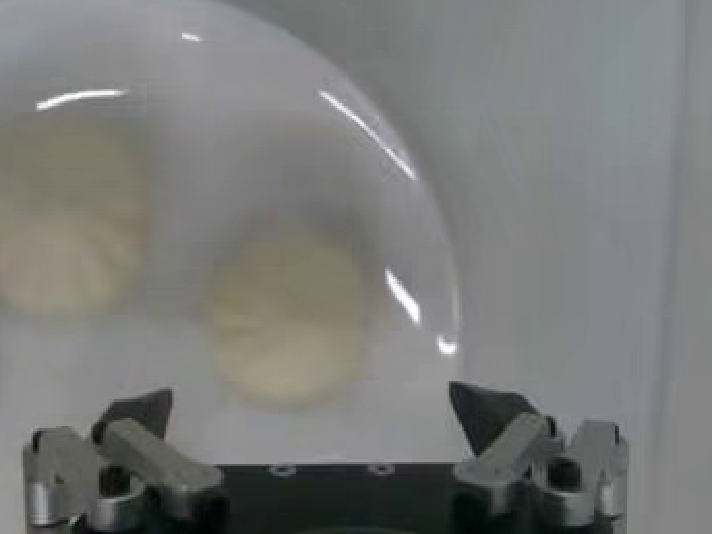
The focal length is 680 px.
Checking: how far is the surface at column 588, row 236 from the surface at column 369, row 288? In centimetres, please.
Straight line: 15.0 centimetres.
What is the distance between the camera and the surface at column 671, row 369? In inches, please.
Approximately 17.8 inches.
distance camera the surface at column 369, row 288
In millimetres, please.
Its depth is about 350 millimetres.
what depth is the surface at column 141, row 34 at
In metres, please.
Around 0.285 metres.
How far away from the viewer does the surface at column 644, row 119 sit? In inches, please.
It's about 17.1 inches away.
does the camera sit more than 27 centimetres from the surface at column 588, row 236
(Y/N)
Y
